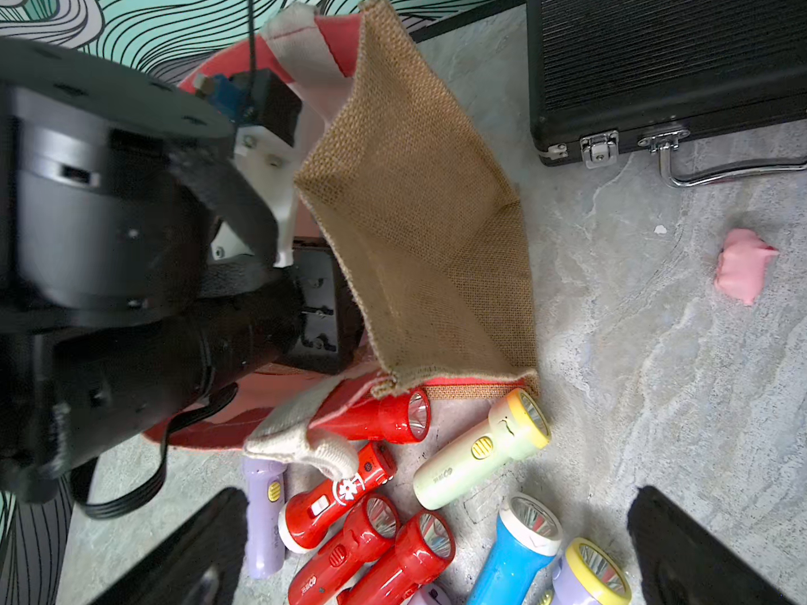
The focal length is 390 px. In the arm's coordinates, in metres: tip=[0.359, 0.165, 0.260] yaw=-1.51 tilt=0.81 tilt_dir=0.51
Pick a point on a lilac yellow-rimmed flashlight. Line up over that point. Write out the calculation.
Lilac yellow-rimmed flashlight: at (586, 602)
Spot straight below the gripper: (555, 433)
Error right in the image ≈ 0.016 m
Error up in the image ≈ -0.099 m
Image right, in the arm's axes = (cos(yaw), sin(yaw)) = (cos(-1.51), sin(-1.51)) = (0.061, -0.998)
Image up, in the arm's axes = (-sin(yaw), cos(yaw)) = (0.998, 0.061)
Move = error right × image right + error up × image up = 0.016 × (0.061, -0.998) + (-0.099) × (0.998, 0.061) = (-0.098, -0.022) m
Goal = tip + move = (0.359, 0.165) + (-0.098, -0.022) = (0.261, 0.143) m
Length of the move = √((-0.098)² + (-0.022)²) = 0.100 m
Lined up to begin with (within 0.02 m)? 0.100 ≥ 0.02, so no
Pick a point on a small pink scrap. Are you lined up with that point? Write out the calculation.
Small pink scrap: at (747, 254)
Spot straight below the gripper: (555, 433)
Error right in the image ≈ 0.137 m
Error up in the image ≈ 0.117 m
Image right, in the arm's axes = (cos(yaw), sin(yaw)) = (cos(-1.51), sin(-1.51)) = (0.061, -0.998)
Image up, in the arm's axes = (-sin(yaw), cos(yaw)) = (0.998, 0.061)
Move = error right × image right + error up × image up = 0.137 × (0.061, -0.998) + 0.117 × (0.998, 0.061) = (0.125, -0.130) m
Goal = tip + move = (0.359, 0.165) + (0.125, -0.130) = (0.484, 0.035) m
Length of the move = √(0.125² + (-0.130)²) = 0.180 m
Lined up (within 0.02 m)? 0.180 ≥ 0.02, so no
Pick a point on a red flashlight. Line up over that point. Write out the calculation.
Red flashlight: at (421, 555)
Spot straight below the gripper: (555, 433)
Error right in the image ≈ -0.108 m
Error up in the image ≈ -0.091 m
Image right, in the arm's axes = (cos(yaw), sin(yaw)) = (cos(-1.51), sin(-1.51)) = (0.061, -0.998)
Image up, in the arm's axes = (-sin(yaw), cos(yaw)) = (0.998, 0.061)
Move = error right × image right + error up × image up = -0.108 × (0.061, -0.998) + (-0.091) × (0.998, 0.061) = (-0.097, 0.102) m
Goal = tip + move = (0.359, 0.165) + (-0.097, 0.102) = (0.262, 0.267) m
Length of the move = √((-0.097)² + 0.102²) = 0.141 m
Lined up to begin with (within 0.02 m)? 0.141 ≥ 0.02, so no
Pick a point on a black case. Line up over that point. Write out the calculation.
Black case: at (697, 41)
Spot straight below the gripper: (555, 433)
Error right in the image ≈ 0.123 m
Error up in the image ≈ 0.259 m
Image right, in the arm's axes = (cos(yaw), sin(yaw)) = (cos(-1.51), sin(-1.51)) = (0.061, -0.998)
Image up, in the arm's axes = (-sin(yaw), cos(yaw)) = (0.998, 0.061)
Move = error right × image right + error up × image up = 0.123 × (0.061, -0.998) + 0.259 × (0.998, 0.061) = (0.266, -0.107) m
Goal = tip + move = (0.359, 0.165) + (0.266, -0.107) = (0.625, 0.058) m
Length of the move = √(0.266² + (-0.107)²) = 0.287 m
Lined up to begin with (within 0.02 m)? 0.287 ≥ 0.02, so no
